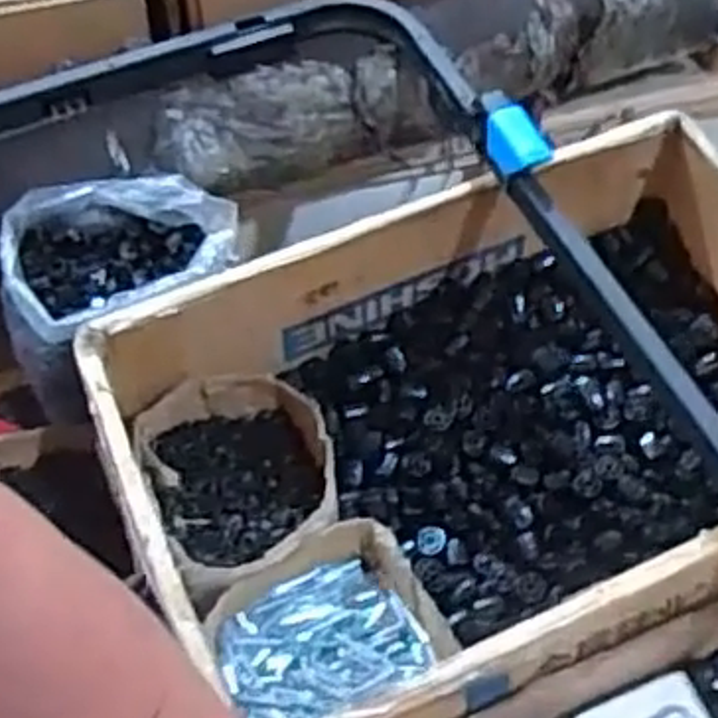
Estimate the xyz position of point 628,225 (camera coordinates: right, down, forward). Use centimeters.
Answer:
(23.7, -11.7, 98.0)

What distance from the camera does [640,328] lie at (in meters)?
0.751

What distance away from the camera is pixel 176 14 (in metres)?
0.964

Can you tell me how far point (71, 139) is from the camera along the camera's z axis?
92.1cm

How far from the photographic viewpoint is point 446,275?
94.4 cm

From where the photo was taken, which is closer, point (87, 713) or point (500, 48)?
point (87, 713)

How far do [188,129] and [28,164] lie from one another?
5.05 inches

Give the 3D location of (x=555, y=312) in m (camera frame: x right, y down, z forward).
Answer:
(0.163, -0.038, 0.931)

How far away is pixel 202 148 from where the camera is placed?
3.059 ft

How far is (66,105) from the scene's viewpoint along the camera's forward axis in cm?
91.2

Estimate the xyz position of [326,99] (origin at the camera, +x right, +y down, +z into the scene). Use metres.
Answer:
(-0.026, -0.213, 0.931)

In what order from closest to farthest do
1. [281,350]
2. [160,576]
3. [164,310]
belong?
[160,576]
[164,310]
[281,350]

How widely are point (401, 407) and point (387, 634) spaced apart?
0.178 m

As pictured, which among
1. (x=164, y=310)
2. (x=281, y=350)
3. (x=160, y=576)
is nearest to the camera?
(x=160, y=576)

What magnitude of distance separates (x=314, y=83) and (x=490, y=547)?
39.8 cm

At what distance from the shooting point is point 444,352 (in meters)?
0.934

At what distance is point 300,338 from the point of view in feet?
3.006

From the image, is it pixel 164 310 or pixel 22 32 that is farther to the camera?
pixel 22 32

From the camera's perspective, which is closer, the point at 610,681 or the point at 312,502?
the point at 610,681

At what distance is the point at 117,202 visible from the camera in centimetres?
90.7

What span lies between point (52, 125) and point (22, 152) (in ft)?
0.106

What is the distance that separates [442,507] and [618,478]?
0.446 feet

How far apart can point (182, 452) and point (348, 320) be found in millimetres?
170
